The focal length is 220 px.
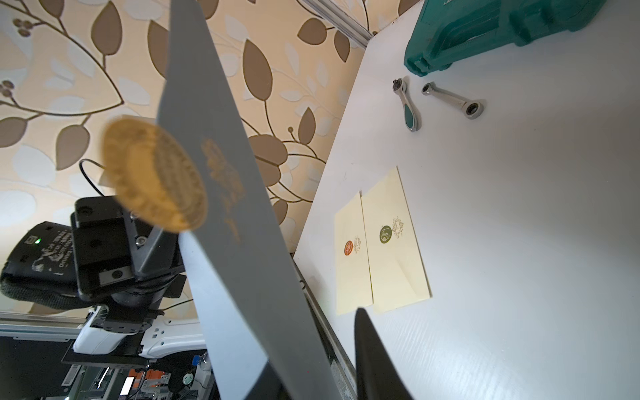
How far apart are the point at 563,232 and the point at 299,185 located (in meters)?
0.653

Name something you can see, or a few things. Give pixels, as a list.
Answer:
- round gold seal (154, 177)

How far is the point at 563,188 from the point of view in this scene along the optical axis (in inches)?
8.11

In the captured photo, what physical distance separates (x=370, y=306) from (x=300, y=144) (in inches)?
20.65

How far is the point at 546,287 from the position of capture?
0.647 ft

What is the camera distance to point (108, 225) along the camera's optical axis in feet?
0.614

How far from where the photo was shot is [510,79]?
276 mm

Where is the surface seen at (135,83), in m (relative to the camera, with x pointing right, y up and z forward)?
(-0.473, 0.261, 0.556)

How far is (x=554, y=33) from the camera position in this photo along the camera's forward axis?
0.246 metres

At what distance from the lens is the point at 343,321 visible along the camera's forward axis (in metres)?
0.430

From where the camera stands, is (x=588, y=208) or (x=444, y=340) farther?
(x=444, y=340)

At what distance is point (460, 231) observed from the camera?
277mm

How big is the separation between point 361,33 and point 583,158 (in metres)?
0.697

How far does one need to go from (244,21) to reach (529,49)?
2.164 feet

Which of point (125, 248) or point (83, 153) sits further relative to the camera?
point (83, 153)

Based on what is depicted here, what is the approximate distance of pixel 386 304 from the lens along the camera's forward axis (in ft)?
1.137

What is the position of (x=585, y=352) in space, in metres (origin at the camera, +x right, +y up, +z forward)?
(0.197, -0.111, 0.170)

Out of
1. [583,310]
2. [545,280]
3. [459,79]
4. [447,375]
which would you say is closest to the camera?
[583,310]
